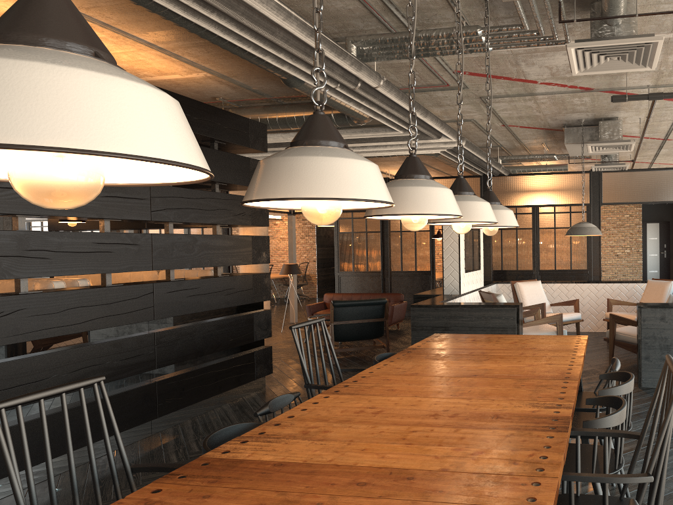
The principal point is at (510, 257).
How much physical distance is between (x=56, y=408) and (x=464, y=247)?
4.46 meters

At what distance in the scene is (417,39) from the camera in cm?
377

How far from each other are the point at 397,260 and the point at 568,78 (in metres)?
6.88

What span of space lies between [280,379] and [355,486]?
5.05 metres

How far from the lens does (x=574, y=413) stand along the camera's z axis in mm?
3175

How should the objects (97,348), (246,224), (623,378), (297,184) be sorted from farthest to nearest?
(246,224) → (97,348) → (623,378) → (297,184)

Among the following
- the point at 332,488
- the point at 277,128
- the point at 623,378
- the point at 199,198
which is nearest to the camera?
the point at 332,488

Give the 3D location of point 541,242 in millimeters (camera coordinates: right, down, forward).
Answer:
(623, -313, 10884)

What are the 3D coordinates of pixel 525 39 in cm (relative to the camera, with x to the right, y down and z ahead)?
(11, -155, 388)

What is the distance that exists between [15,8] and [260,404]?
16.5 ft

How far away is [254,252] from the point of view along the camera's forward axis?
5480mm

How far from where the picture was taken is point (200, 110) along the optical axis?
4.77 meters

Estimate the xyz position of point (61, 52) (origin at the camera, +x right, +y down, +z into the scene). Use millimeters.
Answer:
(-528, -242, 643)

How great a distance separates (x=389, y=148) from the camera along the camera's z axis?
701 centimetres

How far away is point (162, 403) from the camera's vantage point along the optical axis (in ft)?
14.2

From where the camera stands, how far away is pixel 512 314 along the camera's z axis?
567 cm

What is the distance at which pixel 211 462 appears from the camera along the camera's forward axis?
5.58 ft

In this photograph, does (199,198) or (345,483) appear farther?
(199,198)

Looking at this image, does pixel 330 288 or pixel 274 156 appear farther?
pixel 330 288

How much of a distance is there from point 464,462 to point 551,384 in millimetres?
975

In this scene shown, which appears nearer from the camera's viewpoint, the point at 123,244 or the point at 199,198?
the point at 123,244

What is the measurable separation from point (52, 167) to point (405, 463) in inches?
49.6

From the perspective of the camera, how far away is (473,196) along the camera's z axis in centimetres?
261
